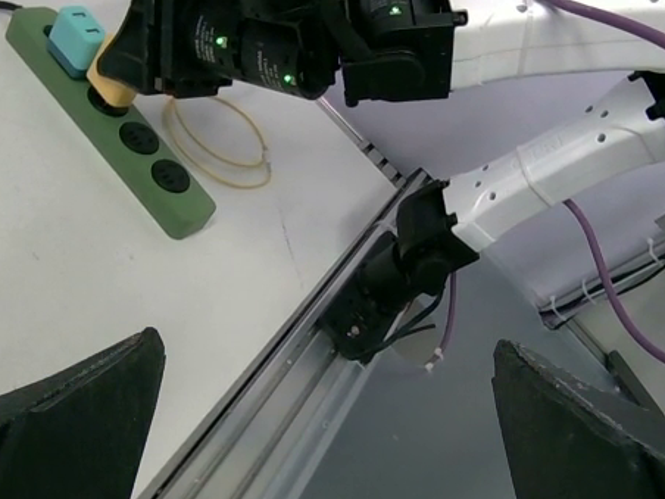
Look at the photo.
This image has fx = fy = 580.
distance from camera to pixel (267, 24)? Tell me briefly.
Somewhere near 396 millimetres.
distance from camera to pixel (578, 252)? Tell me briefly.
Somewhere near 838 millimetres.
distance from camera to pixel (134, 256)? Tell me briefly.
Somewhere near 499 millimetres.
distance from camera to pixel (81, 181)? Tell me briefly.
Somewhere near 509 millimetres.
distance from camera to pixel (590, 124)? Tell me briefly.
Somewhere near 443 millimetres.
